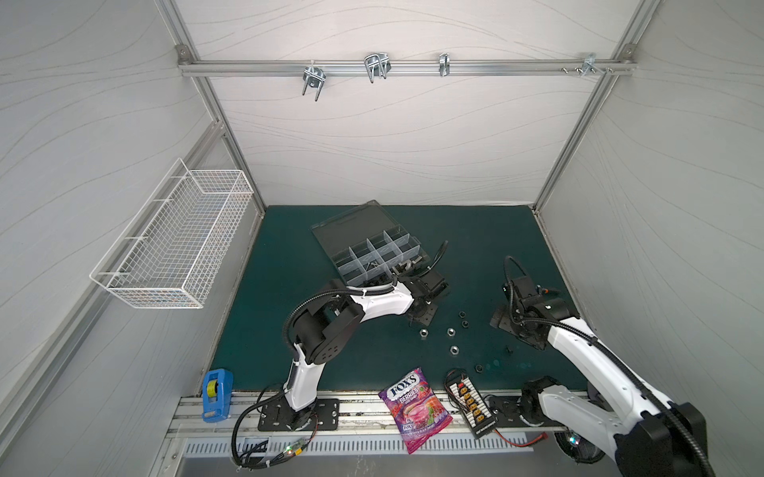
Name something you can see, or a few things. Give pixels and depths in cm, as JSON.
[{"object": "aluminium base rail", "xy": [555, 408], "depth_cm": 61.1}, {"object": "black parallel charging board", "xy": [462, 389], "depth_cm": 77.0}]
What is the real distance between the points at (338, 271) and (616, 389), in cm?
76.7
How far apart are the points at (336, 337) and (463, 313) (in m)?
0.549
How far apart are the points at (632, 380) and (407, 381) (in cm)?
49.7
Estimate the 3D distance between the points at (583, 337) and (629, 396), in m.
0.102
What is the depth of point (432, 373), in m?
0.810
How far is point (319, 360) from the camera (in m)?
0.499
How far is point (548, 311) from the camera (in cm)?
57.7
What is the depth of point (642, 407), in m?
0.416
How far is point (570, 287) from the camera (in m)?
1.064
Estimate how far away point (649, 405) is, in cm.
42.0
